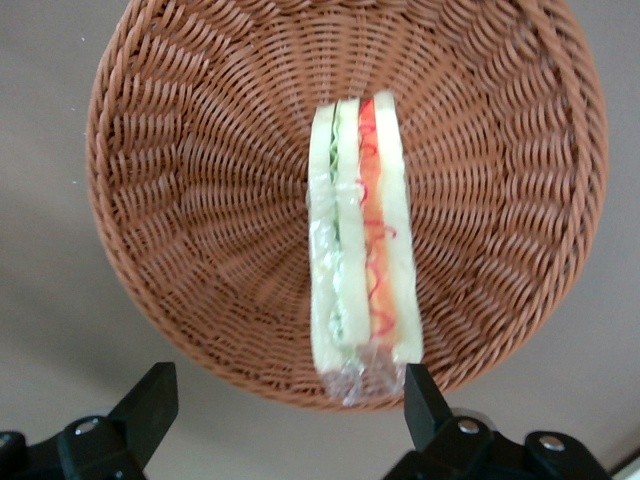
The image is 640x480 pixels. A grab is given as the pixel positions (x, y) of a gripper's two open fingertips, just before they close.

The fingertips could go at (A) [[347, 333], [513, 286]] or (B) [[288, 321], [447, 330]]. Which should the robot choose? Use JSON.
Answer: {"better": "B", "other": "finger_hits_object"}

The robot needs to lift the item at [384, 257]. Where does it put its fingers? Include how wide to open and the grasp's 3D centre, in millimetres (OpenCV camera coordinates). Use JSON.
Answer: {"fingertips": [[291, 253], [433, 242]], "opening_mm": 74, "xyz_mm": [20, 1, 202]}

